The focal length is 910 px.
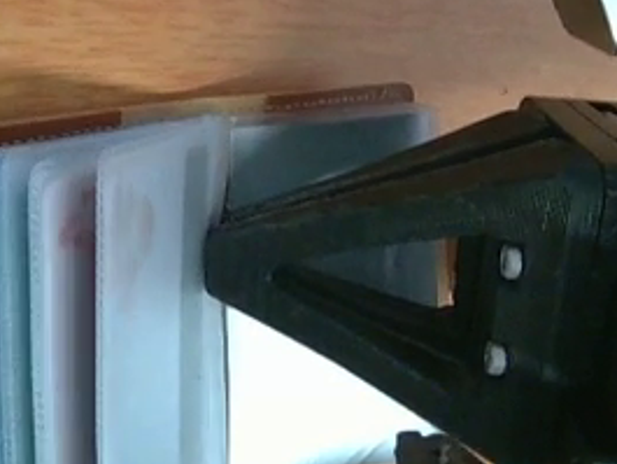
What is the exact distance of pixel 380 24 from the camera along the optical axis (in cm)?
26.6

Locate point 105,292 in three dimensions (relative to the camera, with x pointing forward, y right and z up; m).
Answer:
(0.169, -0.038, -0.011)

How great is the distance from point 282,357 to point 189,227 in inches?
1.81

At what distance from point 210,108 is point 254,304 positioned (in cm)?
4.5

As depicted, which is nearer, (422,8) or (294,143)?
(294,143)

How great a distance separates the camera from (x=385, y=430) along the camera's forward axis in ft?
0.805

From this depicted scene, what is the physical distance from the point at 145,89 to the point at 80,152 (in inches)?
1.34

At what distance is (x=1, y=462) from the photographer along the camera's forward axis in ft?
0.531

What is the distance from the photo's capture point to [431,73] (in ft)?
0.968

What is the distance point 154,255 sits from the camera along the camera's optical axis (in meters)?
0.182

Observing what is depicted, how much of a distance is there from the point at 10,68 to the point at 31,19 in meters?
0.010

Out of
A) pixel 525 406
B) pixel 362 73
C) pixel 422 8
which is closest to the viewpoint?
pixel 525 406

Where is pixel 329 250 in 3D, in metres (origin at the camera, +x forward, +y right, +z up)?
(0.192, 0.004, -0.004)

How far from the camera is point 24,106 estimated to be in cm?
16.6

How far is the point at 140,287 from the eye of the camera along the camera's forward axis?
0.179 metres

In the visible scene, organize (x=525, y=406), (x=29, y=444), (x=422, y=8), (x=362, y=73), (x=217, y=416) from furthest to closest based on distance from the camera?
1. (x=422, y=8)
2. (x=362, y=73)
3. (x=217, y=416)
4. (x=525, y=406)
5. (x=29, y=444)

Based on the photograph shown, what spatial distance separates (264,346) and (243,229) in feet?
0.117

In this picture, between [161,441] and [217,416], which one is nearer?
[161,441]

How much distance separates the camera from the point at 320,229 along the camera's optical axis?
0.627ft

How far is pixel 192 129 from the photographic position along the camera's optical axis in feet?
0.624

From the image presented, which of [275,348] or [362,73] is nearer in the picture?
[275,348]

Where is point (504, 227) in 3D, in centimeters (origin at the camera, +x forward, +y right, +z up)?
(18.0, 3.6, 0.1)

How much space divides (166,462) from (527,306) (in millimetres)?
80
